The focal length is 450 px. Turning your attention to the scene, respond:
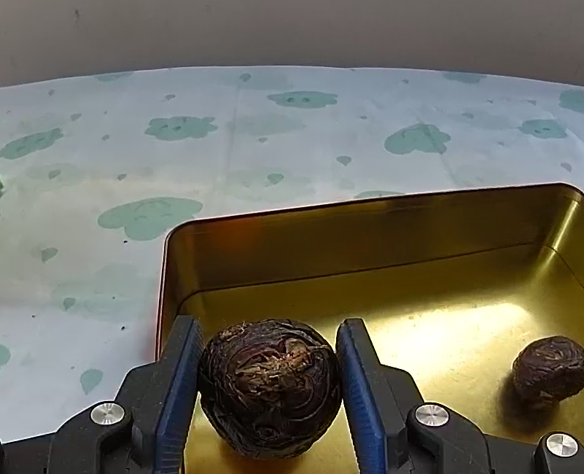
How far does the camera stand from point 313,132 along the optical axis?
375 millimetres

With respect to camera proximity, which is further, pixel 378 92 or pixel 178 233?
pixel 378 92

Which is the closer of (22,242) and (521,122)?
(22,242)

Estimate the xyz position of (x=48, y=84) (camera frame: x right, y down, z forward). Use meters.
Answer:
(-0.298, -0.184, 0.469)

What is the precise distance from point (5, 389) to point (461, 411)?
21.9cm

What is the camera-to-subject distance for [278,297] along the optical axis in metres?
0.235

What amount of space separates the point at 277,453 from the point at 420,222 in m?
0.162

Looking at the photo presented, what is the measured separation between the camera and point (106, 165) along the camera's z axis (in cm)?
33.6

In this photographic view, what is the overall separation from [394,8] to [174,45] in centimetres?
31.6

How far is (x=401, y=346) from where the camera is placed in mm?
212

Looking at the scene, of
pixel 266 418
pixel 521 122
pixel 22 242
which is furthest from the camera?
pixel 521 122

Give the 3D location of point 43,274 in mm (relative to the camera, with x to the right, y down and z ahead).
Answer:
(-151, 25, 243)

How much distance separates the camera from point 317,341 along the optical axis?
11.4 cm

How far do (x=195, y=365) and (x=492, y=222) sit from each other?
8.06 inches

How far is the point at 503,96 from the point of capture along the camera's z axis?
454 mm

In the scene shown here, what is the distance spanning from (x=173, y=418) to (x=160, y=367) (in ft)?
0.050

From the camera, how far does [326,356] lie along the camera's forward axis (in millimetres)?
111

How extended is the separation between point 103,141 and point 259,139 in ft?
0.456

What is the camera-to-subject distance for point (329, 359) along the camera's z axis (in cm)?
11.1

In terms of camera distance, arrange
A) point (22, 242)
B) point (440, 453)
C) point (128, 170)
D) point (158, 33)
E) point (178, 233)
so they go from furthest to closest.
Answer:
point (158, 33) → point (128, 170) → point (22, 242) → point (178, 233) → point (440, 453)

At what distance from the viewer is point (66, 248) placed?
0.261 metres

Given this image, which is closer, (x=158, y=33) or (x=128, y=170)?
(x=128, y=170)

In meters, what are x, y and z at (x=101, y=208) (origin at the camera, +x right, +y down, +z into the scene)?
(-0.133, -0.019, 0.293)
